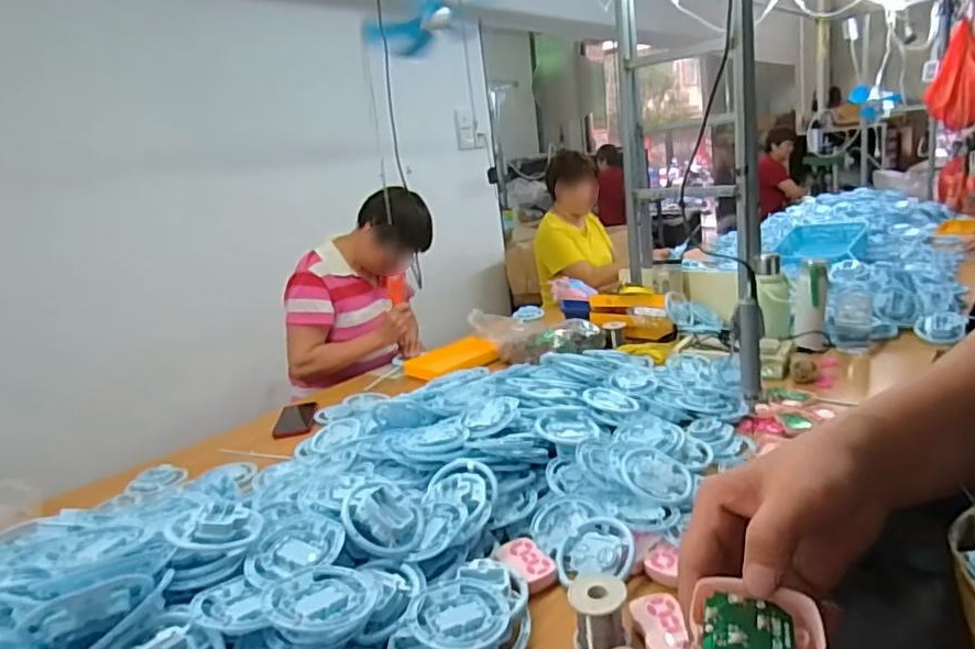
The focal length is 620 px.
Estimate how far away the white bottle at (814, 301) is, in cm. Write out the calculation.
Endpoints: (813, 261), (810, 353)
Physical size ≈ 21.9 cm
Size in the image = √((813 - 810)² + (353 - 261)²) = 92 px
Distance from the camera = focal length · physical size / size in the image = 620 · 21.9 / 92 = 147.6 cm
